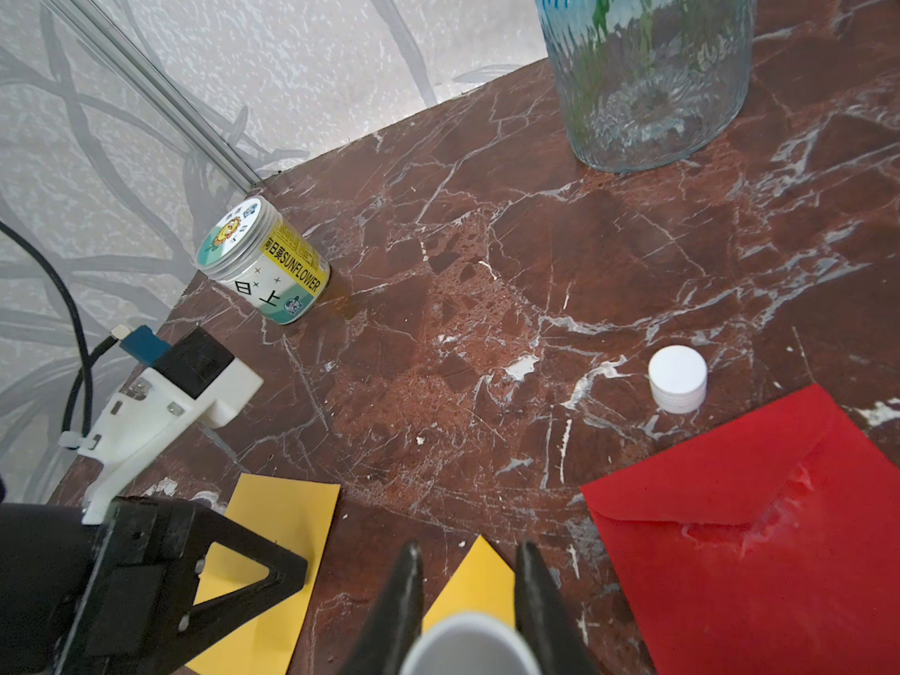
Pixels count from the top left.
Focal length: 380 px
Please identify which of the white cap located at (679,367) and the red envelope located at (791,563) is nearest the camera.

the red envelope

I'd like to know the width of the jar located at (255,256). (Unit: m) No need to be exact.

0.07 m

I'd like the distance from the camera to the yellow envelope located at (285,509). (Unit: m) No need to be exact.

0.26 m

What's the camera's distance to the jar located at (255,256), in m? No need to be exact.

0.33 m

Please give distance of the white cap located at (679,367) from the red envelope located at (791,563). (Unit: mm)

77 mm

